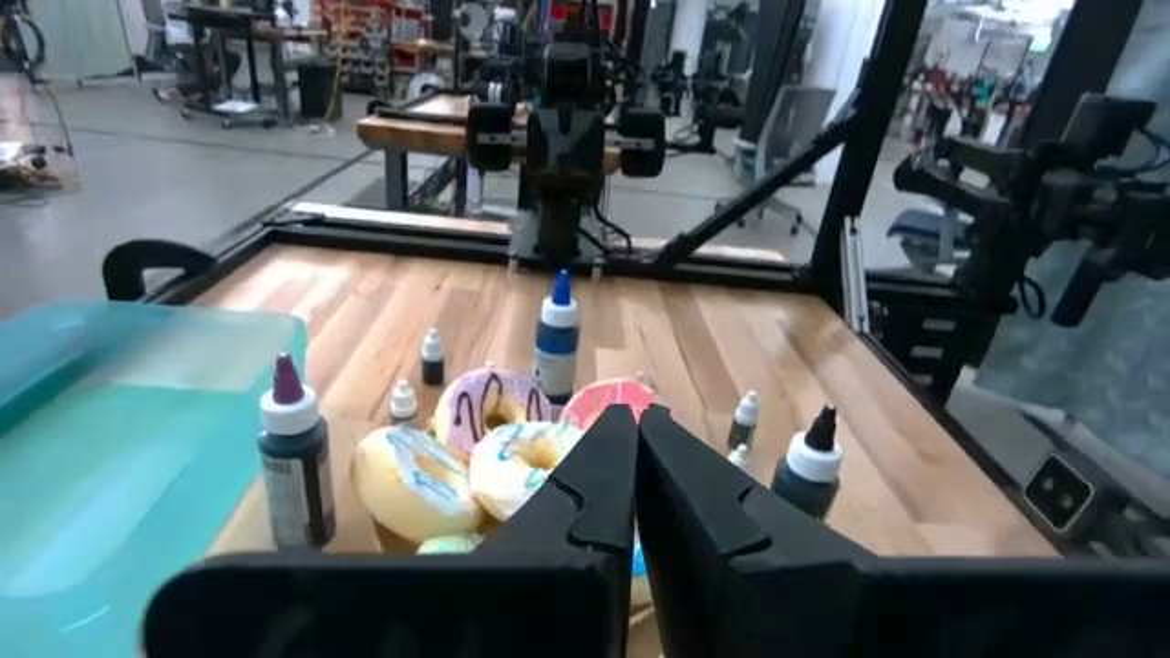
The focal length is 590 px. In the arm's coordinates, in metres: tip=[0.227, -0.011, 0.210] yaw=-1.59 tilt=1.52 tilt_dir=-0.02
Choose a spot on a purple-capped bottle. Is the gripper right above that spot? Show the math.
Purple-capped bottle: at (295, 437)
Going straight down, the gripper lands: below the image
Error right in the image: about -0.158 m
Error up in the image: about 0.178 m
Image right, in the arm's axes = (cos(yaw), sin(yaw)) = (cos(-1.59), sin(-1.59)) = (-0.019, -1.000)
Image up, in the arm's axes = (-sin(yaw), cos(yaw)) = (1.000, -0.019)
Move = error right * image right + error up * image up = -0.158 * (-0.019, -1.000) + 0.178 * (1.000, -0.019) = (0.181, 0.155) m
New position = tip + move = (0.227, -0.011) + (0.181, 0.155) = (0.408, 0.144) m
Length of the move = sqrt(0.181^2 + 0.155^2) = 0.238 m
Lined up (within 0.02 m)? 0.238 >= 0.02, so no
